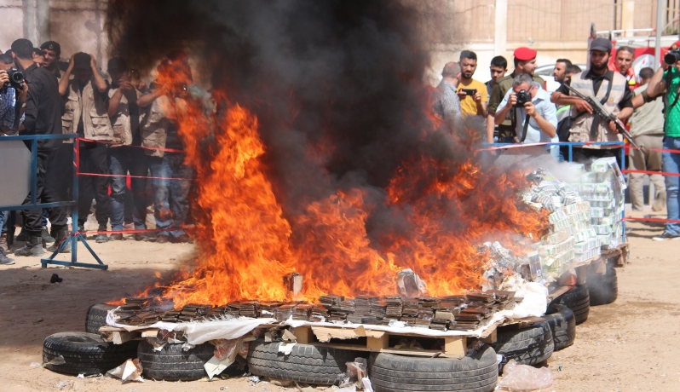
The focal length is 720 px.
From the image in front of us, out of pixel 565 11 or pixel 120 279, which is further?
pixel 565 11

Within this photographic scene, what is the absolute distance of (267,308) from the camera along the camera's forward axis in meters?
5.46

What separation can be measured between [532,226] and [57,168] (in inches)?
292

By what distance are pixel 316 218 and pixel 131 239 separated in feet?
21.5

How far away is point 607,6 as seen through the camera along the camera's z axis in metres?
27.0

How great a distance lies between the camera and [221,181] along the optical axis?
651 cm

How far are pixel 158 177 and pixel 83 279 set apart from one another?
3.00 metres

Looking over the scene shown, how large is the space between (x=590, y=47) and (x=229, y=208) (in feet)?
22.3

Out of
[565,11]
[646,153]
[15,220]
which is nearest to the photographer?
[15,220]

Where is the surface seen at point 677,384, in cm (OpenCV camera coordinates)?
(249, 139, 533)

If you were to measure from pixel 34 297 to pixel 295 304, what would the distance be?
4.03 metres

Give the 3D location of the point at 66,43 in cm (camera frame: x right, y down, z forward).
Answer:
(-295, -165, 782)

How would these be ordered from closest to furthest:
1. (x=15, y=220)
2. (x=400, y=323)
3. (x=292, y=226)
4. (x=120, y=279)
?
(x=400, y=323) → (x=292, y=226) → (x=120, y=279) → (x=15, y=220)

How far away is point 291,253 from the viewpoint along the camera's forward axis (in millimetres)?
6543

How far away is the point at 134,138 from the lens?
12312 mm

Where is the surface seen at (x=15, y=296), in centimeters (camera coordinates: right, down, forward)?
(-366, 114, 815)

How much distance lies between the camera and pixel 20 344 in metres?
6.38

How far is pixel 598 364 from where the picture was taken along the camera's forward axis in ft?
19.1

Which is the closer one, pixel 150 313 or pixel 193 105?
pixel 150 313

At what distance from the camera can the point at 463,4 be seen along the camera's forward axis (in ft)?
33.6

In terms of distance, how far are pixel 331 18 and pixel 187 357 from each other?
354 centimetres

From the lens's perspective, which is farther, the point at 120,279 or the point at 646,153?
the point at 646,153

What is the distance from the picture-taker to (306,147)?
6.87 m
